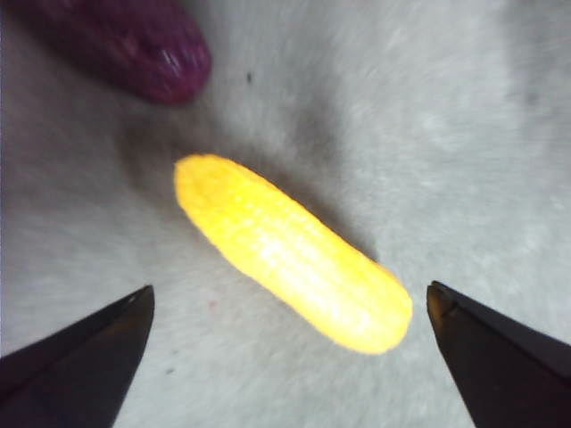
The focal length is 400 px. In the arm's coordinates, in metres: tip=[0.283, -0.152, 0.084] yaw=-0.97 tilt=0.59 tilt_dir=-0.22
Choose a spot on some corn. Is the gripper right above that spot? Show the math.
Corn: at (290, 254)
Going straight down, the gripper lands at: (226, 274)
Gap right in the image ≈ 0.014 m
Gap up in the image ≈ 0.011 m
Image right, in the arm's axes = (cos(yaw), sin(yaw)) = (cos(-0.97), sin(-0.97)) = (0.565, -0.825)
Image up, in the arm's axes = (-sin(yaw), cos(yaw)) = (0.825, 0.565)
Move = gap right · image right + gap up · image up = 0.014 · (0.565, -0.825) + 0.011 · (0.825, 0.565) = (0.017, -0.005) m
Target = tip + move = (0.283, -0.152) + (0.017, -0.005) = (0.300, -0.157) m
Distance to move = √(0.017² + (-0.005)²) = 0.018 m
Lined up (within 0.02 m)? 0.018 < 0.02, so yes
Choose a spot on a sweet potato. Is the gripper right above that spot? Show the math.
Sweet potato: at (135, 45)
Going straight down, the gripper lands at: (226, 274)
Gap right in the image ≈ -0.046 m
Gap up in the image ≈ 0.087 m
Image right, in the arm's axes = (cos(yaw), sin(yaw)) = (cos(-0.97), sin(-0.97)) = (0.565, -0.825)
Image up, in the arm's axes = (-sin(yaw), cos(yaw)) = (0.825, 0.565)
Move = gap right · image right + gap up · image up = -0.046 · (0.565, -0.825) + 0.087 · (0.825, 0.565) = (0.046, 0.087) m
Target = tip + move = (0.283, -0.152) + (0.046, 0.087) = (0.329, -0.065) m
Distance to move = √(0.046² + 0.087²) = 0.098 m
Lined up (within 0.02 m)? 0.098 ≥ 0.02, so no
